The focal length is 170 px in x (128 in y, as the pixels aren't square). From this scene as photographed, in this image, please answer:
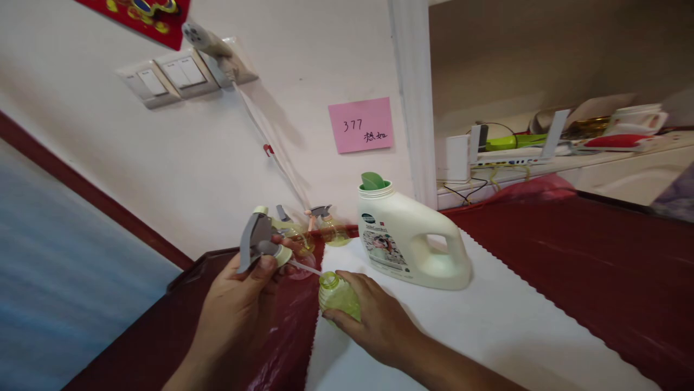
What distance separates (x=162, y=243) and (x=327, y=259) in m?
0.618

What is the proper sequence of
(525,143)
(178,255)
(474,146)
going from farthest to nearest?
(525,143) → (178,255) → (474,146)

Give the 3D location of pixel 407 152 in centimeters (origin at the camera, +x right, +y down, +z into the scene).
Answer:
(16.9, -14.4, 43.9)

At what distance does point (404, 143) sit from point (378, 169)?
0.341 ft

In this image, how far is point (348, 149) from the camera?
43.2cm

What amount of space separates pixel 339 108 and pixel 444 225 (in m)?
0.380

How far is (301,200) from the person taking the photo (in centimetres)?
50.8

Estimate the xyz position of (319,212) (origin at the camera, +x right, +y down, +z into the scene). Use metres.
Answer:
(-0.058, 0.059, 0.445)

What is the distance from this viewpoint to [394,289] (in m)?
0.331

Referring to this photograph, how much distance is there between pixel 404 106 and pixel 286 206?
0.456 metres

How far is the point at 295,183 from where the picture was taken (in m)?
0.482

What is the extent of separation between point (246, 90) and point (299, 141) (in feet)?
0.534

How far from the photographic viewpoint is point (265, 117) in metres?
0.387

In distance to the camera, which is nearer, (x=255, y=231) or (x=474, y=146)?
(x=255, y=231)

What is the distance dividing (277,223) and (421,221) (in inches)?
7.95

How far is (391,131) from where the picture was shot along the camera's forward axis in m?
0.411

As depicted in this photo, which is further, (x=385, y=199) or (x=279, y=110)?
(x=279, y=110)

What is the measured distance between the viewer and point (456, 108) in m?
0.693

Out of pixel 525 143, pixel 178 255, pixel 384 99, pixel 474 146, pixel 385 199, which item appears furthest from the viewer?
pixel 525 143

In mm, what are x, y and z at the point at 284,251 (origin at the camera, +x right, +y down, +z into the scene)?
(-65, 86, 197)

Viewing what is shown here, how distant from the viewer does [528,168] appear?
511 millimetres

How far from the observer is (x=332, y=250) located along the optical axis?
1.579ft
